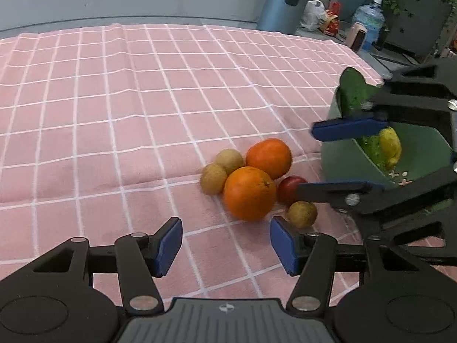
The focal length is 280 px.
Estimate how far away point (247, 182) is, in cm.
20.7
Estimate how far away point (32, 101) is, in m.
0.253
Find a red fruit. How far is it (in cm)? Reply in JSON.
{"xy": [287, 187], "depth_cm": 23.7}
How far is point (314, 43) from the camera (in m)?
0.583
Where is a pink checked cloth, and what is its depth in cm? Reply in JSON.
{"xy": [59, 136], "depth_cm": 23.3}
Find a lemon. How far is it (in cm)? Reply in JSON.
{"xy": [390, 142], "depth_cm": 26.5}
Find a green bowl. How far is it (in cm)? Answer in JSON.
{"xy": [424, 149], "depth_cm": 29.6}
